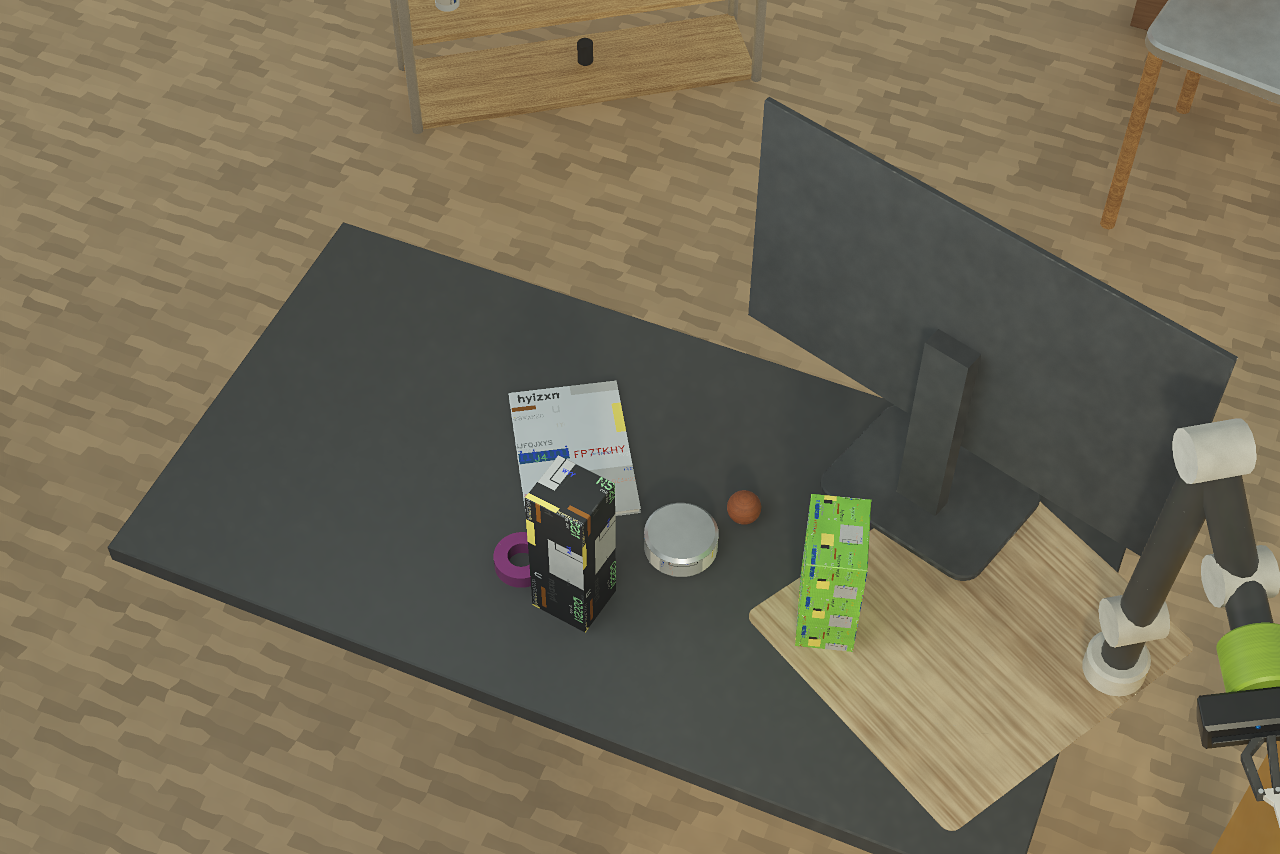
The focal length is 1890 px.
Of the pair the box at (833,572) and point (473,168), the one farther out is point (473,168).
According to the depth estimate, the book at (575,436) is 7.4 feet from the camera.
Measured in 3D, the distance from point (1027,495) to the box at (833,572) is 1.2 feet.
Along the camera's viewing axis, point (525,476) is 7.3 feet out.
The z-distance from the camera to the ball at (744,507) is 7.1 feet.
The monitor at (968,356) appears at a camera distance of 6.5 feet.
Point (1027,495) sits 7.3 feet from the camera.
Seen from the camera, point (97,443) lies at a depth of 10.8 feet.
